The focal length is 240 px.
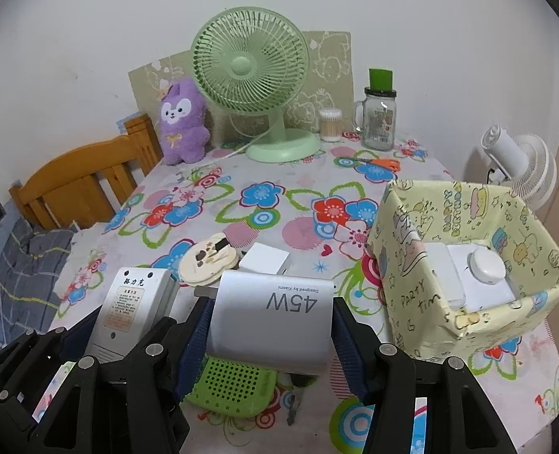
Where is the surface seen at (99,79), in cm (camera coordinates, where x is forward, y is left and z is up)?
(46.4, 51.7, 44.7)

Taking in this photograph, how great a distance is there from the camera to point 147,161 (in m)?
0.61

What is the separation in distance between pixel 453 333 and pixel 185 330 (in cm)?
14.2

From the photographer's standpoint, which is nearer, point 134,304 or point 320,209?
point 134,304

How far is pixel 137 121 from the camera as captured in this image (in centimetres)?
53.5

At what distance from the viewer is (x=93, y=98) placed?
1.633ft

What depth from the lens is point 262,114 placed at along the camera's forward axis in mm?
425

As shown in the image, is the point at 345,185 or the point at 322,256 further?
the point at 345,185

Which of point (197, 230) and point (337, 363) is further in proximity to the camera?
point (197, 230)

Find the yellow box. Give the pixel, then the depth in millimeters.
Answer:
(415, 294), 146 millimeters

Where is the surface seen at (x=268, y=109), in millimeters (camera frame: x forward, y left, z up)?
(413, 19, 219)

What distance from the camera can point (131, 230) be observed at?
0.37 meters

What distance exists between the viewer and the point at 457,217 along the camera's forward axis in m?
0.23

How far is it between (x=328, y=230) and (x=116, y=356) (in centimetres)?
27.7

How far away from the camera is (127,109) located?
54.5 cm

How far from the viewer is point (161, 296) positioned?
12.3 centimetres

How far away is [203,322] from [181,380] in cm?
3.2

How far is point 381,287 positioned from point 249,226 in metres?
0.19
